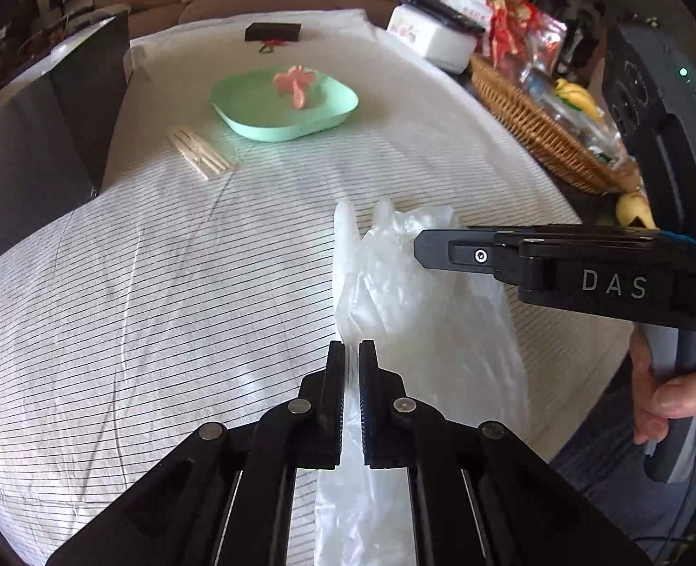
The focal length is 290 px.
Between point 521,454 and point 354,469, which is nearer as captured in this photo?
point 521,454

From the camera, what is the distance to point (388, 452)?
66 mm

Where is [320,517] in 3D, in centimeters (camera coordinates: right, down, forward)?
(-1.3, 11.1, 10.2)

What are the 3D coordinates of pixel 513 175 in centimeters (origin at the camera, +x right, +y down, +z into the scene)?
(18.7, -12.0, 26.9)

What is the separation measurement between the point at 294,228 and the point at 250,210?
0.109 feet

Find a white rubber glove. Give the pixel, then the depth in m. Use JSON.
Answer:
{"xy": [343, 218], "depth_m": 0.174}

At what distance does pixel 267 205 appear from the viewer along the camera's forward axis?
0.182 meters

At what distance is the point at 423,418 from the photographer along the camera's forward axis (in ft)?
0.224

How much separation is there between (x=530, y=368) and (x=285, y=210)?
0.200m

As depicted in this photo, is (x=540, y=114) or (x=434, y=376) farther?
(x=540, y=114)

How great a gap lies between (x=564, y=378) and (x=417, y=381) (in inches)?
5.37

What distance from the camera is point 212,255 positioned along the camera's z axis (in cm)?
15.8

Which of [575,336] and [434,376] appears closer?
[434,376]

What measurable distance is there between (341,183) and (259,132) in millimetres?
77

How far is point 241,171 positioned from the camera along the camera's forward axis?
0.631 feet

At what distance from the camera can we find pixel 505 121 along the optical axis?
1.031 feet

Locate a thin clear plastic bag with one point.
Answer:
[412, 311]

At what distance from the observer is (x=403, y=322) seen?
13.3 centimetres

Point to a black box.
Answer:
[49, 130]

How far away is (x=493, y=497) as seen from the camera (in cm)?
4.3

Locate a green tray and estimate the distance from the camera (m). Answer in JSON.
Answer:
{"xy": [258, 131], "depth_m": 0.189}
